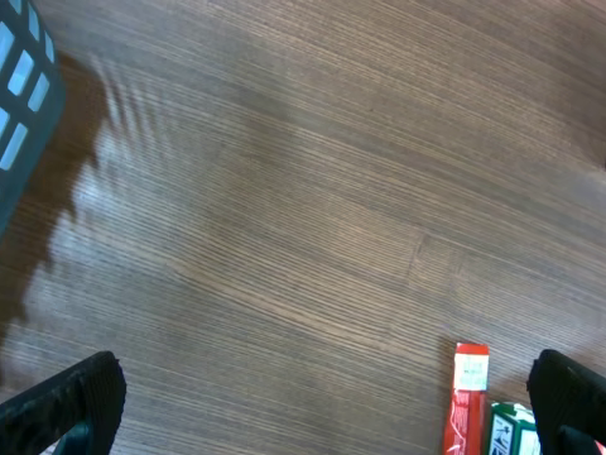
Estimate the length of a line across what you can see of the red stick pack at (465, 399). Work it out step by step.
Actual span ≈ 2.7 cm
Edges: (450, 398), (485, 402)
Apparent span = √((485 - 450)² + (402 - 398)²) = 35 px
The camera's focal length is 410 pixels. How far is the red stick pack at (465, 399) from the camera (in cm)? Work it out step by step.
Depth = focal length · actual span / apparent span = 410 · 2.7 / 35 = 31.6 cm
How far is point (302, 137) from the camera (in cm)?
31.1
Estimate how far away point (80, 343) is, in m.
0.27
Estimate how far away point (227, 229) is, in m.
0.29
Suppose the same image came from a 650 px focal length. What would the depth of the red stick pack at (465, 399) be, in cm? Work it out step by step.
Depth = focal length · actual span / apparent span = 650 · 2.7 / 35 = 50.1 cm
